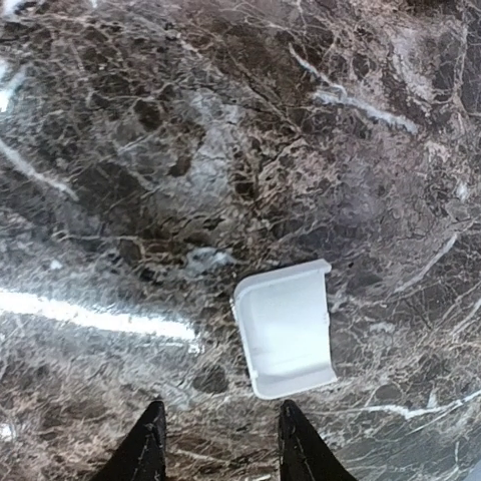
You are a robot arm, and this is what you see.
Q: how much sideways and how much vertical for the gripper to target the white battery cover near 286,329
I need it in inches. A rough figure will do. Return JSON. Count left and up as positive.
A: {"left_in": -1, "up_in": 0}
